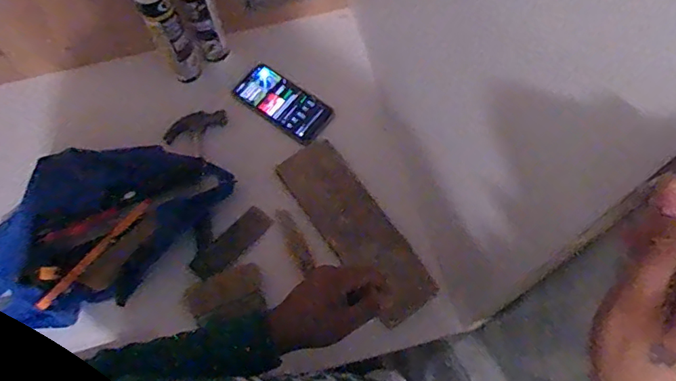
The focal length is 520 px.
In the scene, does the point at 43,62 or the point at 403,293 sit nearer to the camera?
the point at 403,293

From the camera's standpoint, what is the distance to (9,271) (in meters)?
0.722

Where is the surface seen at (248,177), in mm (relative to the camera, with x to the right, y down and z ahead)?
(-136, -19, 788)

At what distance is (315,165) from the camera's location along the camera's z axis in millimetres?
808

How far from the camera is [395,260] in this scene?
0.753 meters

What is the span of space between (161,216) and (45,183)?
0.554 feet

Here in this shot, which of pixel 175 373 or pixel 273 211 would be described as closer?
pixel 175 373

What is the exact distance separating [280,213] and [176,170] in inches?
6.51

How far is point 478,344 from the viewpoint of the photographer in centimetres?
70.9

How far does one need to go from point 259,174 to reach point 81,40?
0.412 meters

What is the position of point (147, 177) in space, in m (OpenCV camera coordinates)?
(-0.278, -0.018, 0.750)

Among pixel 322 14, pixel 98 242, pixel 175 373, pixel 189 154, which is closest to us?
pixel 175 373

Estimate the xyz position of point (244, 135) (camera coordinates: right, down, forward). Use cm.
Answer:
(-14.9, -8.8, 82.3)

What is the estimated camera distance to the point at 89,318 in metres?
0.719

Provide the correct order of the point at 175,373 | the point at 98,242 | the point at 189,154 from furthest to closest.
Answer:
the point at 189,154, the point at 98,242, the point at 175,373

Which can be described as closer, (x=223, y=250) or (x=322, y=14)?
(x=223, y=250)

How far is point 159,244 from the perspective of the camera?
2.440 ft

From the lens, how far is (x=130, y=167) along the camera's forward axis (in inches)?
29.59

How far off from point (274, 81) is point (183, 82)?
0.153 metres

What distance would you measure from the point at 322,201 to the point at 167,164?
237 millimetres

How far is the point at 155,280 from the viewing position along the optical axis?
73.7cm

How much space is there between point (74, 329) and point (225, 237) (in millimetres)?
238

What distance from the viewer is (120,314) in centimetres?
72.5
